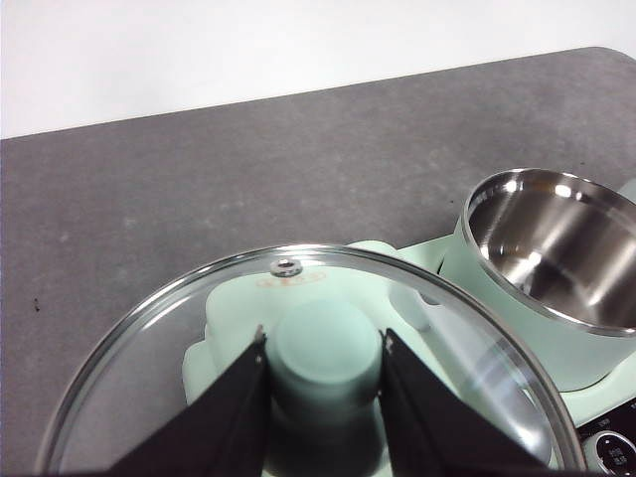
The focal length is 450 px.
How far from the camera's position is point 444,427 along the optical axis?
76 millimetres

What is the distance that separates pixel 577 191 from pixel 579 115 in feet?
1.40

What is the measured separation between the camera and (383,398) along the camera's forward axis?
10.1 centimetres

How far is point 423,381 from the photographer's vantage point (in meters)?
0.09

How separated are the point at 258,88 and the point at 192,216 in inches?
10.28

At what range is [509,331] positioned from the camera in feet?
0.56

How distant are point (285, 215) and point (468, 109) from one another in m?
0.37

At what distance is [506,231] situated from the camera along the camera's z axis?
1.303 feet

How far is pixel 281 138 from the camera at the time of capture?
2.036ft

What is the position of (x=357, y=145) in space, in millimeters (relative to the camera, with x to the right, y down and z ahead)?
(44, -129, 622)

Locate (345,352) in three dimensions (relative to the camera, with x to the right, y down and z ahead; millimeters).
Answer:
(5, 27, 108)

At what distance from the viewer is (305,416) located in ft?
0.35

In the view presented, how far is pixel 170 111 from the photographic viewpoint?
638mm

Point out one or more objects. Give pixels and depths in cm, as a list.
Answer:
- steamer [552, 264]: 40.7 cm

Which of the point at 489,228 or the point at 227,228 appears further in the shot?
the point at 227,228

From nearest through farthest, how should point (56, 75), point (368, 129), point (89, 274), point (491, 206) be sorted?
1. point (491, 206)
2. point (89, 274)
3. point (56, 75)
4. point (368, 129)

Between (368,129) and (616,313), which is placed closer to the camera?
(616,313)

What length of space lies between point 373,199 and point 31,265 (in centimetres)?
36.8
